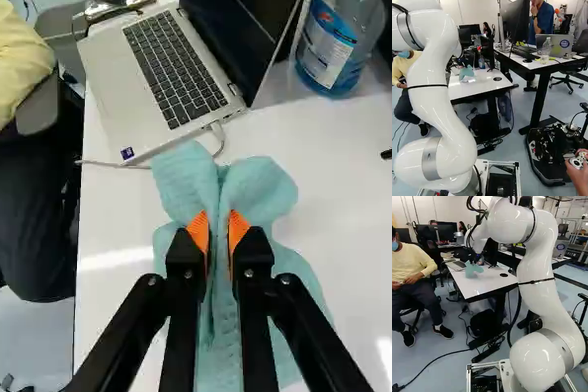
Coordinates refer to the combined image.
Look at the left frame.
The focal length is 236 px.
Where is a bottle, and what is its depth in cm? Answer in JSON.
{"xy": [338, 40], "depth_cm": 30.3}
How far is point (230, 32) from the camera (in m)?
0.370
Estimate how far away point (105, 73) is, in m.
0.433
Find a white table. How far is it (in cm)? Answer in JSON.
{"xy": [375, 259], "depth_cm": 28.5}
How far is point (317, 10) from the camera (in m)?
0.308
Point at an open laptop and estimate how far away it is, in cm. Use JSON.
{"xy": [111, 81], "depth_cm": 42.4}
